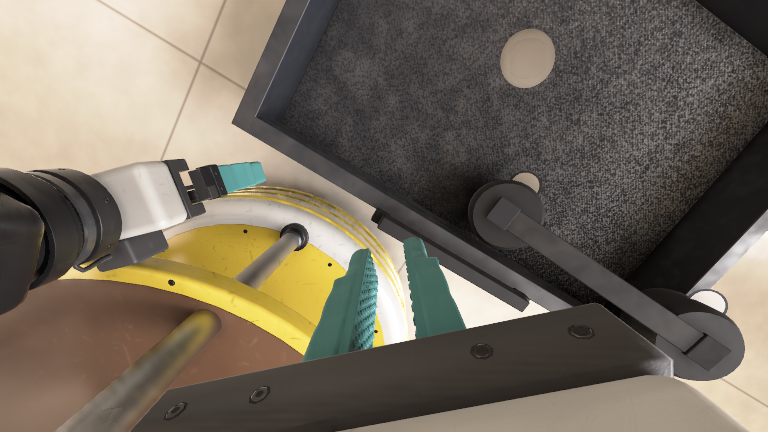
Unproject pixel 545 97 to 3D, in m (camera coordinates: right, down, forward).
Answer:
(0.277, -0.203, 0.500)

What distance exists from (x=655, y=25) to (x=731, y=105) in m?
0.20

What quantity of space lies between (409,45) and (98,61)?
0.66 m

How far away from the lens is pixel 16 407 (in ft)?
0.92

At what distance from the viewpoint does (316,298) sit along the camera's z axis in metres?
0.52

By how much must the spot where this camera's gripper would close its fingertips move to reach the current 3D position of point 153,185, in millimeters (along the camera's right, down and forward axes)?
(-161, -49, 15)

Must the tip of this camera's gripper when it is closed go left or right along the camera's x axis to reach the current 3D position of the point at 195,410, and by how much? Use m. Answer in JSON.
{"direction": "left", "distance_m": 0.047}

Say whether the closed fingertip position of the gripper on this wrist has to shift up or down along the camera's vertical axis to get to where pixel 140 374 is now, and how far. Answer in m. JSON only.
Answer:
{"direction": "down", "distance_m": 0.070}

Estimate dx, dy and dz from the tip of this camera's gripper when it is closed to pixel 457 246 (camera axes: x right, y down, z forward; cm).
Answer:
(11.3, 2.0, 28.2)

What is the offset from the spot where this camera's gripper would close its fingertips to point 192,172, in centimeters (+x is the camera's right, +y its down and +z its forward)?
(-15.4, -6.2, 4.5)

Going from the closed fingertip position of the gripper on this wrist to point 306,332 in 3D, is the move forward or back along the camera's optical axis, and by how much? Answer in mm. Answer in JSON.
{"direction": "forward", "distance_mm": 78}

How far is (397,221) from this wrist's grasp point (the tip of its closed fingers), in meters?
0.25

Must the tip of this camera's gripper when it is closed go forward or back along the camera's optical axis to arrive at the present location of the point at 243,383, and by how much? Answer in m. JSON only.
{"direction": "back", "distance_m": 0.112}

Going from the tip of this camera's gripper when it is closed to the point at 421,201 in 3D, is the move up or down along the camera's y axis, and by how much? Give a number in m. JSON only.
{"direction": "up", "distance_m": 0.056}

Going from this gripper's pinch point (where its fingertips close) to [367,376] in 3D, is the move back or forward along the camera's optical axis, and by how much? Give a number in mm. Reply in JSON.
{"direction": "back", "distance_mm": 120}

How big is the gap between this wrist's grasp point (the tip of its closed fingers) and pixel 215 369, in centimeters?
20.9

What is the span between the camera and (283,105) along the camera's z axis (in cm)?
49.4

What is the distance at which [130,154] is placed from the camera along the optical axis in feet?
2.17

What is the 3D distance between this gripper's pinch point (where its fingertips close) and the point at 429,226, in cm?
28.3

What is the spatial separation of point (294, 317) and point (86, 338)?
0.605 feet
